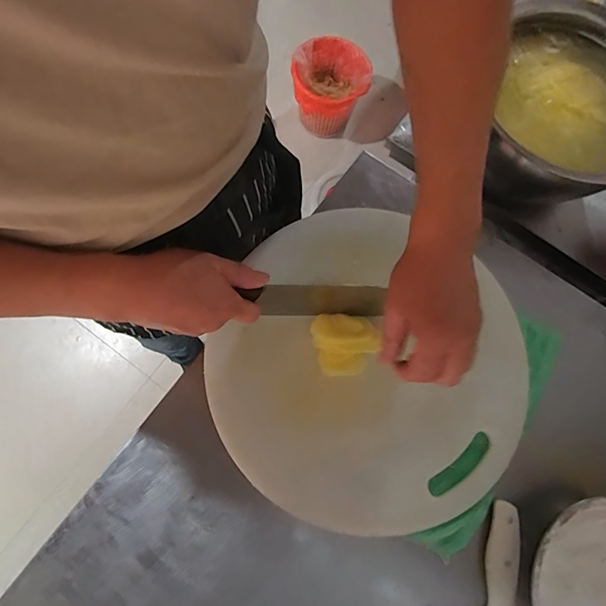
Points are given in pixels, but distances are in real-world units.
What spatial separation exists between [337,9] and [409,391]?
200.3 centimetres

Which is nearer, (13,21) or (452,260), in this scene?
(13,21)

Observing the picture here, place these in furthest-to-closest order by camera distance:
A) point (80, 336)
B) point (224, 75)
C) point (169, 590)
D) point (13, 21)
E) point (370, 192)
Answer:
point (80, 336), point (370, 192), point (169, 590), point (224, 75), point (13, 21)

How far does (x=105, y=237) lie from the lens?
1.058 feet

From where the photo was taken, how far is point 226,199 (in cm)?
39.0

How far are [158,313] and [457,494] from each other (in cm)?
37.0

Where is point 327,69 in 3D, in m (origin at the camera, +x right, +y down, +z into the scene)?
(0.088, -0.843, 1.478)

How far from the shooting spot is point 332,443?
1.459 feet

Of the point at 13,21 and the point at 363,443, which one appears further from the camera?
the point at 363,443

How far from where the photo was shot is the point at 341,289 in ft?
1.583

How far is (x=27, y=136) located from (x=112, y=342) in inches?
48.38

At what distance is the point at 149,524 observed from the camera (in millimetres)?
440

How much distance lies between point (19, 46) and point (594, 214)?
2.531 feet

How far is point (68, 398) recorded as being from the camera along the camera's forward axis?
49.64 inches

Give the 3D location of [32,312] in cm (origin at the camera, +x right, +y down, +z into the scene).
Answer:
(-21.2, 0.7, 32.0)

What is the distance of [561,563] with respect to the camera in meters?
0.424

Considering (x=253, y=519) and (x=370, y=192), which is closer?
(x=253, y=519)

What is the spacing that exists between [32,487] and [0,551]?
0.172 meters

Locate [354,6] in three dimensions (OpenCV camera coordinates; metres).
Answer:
(0.228, -1.325, 1.833)

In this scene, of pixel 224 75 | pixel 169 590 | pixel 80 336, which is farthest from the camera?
pixel 80 336

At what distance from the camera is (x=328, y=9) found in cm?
185.2

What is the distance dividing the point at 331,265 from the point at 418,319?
204mm

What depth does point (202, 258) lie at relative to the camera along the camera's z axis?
0.365m
